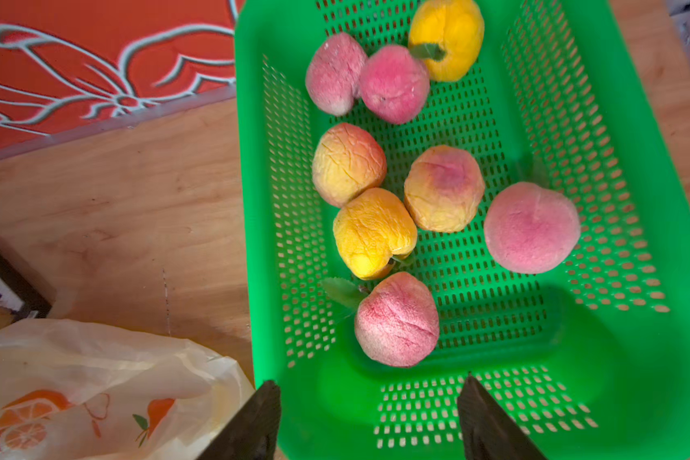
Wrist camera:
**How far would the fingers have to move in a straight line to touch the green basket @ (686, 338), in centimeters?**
17.8 centimetres

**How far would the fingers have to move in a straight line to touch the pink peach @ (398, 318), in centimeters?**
10.2 centimetres

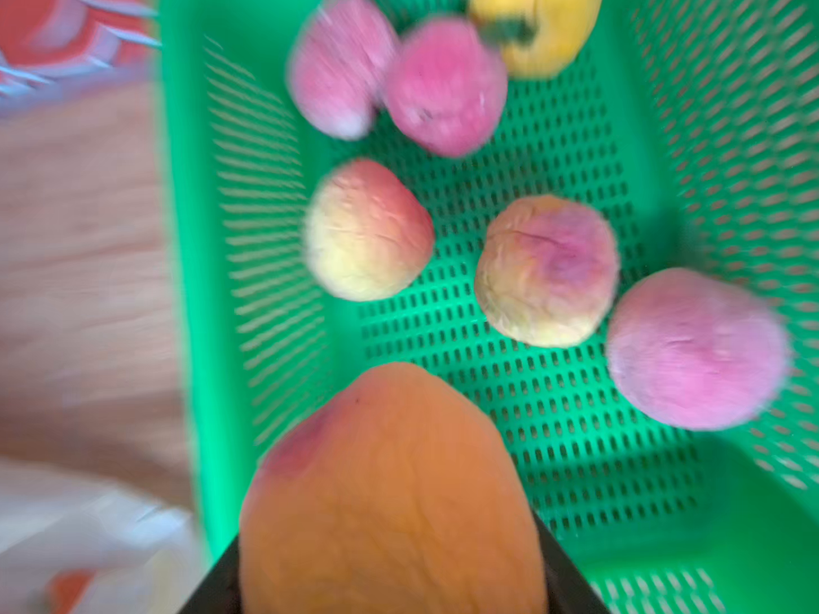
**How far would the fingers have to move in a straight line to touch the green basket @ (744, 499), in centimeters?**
19.6 centimetres

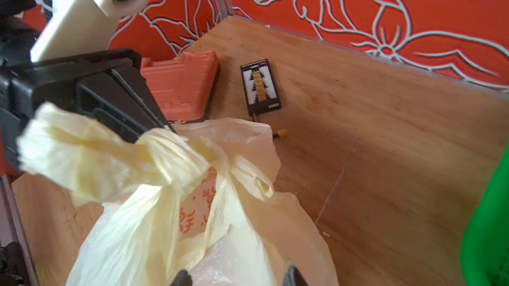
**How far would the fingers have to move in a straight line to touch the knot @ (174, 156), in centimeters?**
6.3 centimetres

